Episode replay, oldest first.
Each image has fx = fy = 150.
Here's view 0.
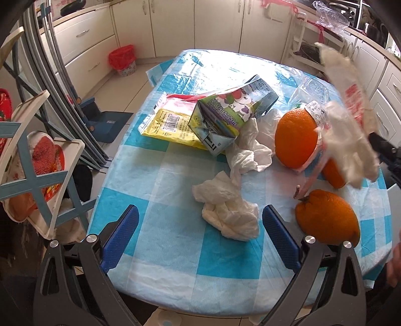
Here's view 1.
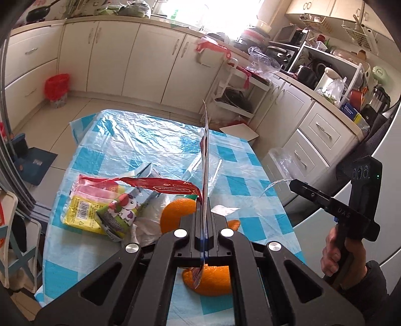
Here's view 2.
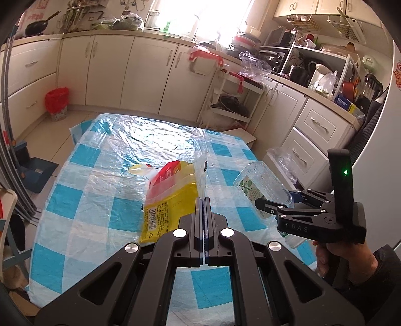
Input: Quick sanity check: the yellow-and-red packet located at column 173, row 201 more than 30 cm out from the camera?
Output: nope
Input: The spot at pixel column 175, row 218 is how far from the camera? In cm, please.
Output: 13.7 cm
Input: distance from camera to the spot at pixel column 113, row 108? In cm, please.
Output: 117.7 cm
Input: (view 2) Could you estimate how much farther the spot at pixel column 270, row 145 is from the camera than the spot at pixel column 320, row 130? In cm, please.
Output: 38.5 cm
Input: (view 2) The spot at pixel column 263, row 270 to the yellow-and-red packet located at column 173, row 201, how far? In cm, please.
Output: 10.5 cm
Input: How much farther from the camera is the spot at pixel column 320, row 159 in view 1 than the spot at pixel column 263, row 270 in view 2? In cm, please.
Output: 56.8 cm
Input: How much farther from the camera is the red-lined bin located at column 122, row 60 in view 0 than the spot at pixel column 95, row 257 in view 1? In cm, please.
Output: 81.4 cm
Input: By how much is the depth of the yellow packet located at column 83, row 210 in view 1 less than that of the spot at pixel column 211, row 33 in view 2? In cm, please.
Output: 107.9 cm
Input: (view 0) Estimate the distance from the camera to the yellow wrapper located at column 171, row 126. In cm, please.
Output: 17.4 cm
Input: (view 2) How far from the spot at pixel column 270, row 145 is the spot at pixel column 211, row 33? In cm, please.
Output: 136.5 cm
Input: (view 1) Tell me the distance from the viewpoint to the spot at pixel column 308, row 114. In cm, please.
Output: 72.0 cm
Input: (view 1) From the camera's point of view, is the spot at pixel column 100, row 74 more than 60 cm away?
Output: yep
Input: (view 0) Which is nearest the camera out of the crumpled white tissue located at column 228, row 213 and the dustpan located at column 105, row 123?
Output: the crumpled white tissue
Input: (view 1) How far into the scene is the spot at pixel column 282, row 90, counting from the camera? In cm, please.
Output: 92.3 cm
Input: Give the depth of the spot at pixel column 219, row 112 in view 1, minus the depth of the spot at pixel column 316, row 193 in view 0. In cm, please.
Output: 105.5 cm
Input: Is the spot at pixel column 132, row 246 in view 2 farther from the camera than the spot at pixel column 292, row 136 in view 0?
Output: nope
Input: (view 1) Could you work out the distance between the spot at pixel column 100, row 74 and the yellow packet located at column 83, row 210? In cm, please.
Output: 129.7 cm
